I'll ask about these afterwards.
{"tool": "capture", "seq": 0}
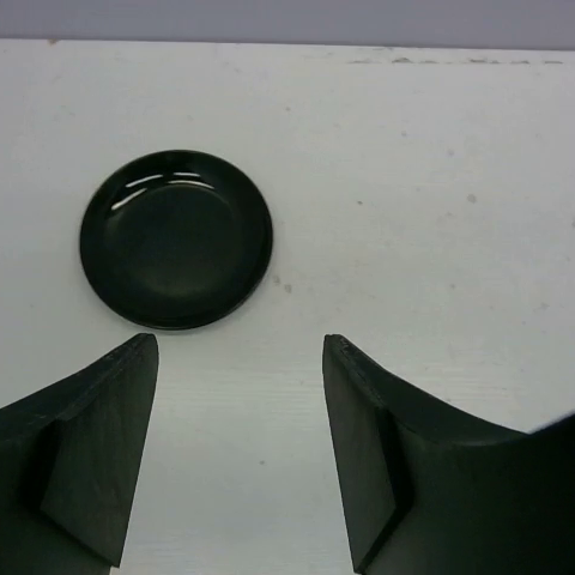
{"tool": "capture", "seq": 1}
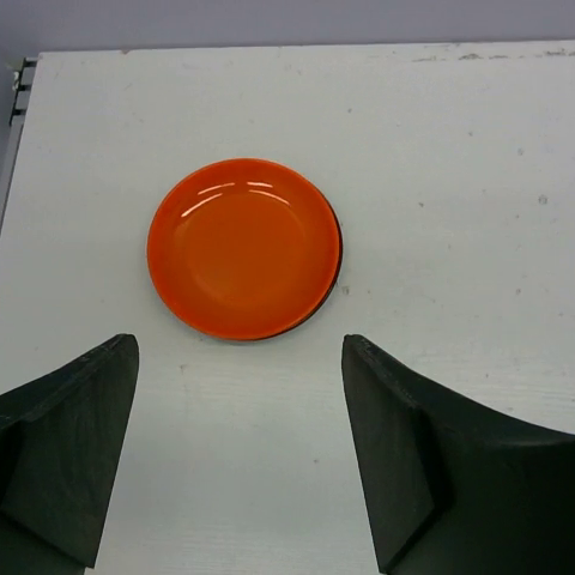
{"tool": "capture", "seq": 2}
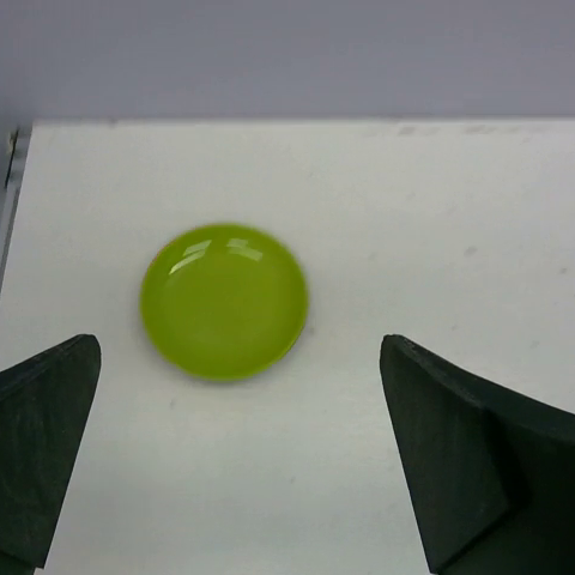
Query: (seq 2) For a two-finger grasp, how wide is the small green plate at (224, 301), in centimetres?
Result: 15.2
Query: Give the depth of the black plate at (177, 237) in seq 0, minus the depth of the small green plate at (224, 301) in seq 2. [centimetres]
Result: -6.2
